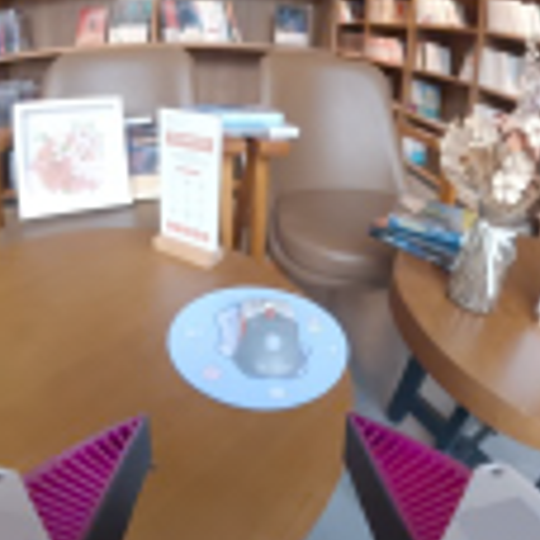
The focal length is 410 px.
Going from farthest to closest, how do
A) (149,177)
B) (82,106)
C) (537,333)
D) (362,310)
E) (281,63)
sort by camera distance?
(362,310) > (281,63) > (149,177) > (82,106) > (537,333)

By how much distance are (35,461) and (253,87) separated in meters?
2.188

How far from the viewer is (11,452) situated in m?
0.288

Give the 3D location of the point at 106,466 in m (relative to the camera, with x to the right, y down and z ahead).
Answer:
(-0.051, 0.063, 0.114)

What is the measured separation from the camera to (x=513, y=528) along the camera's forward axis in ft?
0.226

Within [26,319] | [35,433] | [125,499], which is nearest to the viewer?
[125,499]

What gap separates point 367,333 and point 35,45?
7.041ft

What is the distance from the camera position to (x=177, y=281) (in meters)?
0.551

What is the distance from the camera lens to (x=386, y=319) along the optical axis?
4.984 ft

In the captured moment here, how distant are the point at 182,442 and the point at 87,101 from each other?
875mm

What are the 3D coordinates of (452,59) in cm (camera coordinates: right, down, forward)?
(134.5, -151.9, 252.1)

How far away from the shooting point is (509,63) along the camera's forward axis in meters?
1.822

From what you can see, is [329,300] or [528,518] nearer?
[528,518]

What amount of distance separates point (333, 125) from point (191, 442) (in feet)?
3.534

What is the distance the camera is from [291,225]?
3.211ft

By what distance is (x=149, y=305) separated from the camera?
19.66 inches

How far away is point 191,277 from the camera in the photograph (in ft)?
1.853

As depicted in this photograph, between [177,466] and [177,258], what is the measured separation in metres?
0.348

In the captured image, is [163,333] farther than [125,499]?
Yes

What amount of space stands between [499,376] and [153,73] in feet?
3.575

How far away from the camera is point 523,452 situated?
0.934m

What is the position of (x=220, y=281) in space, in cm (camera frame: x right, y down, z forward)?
(-6.7, 1.6, 56.0)

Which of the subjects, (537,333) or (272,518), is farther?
(537,333)
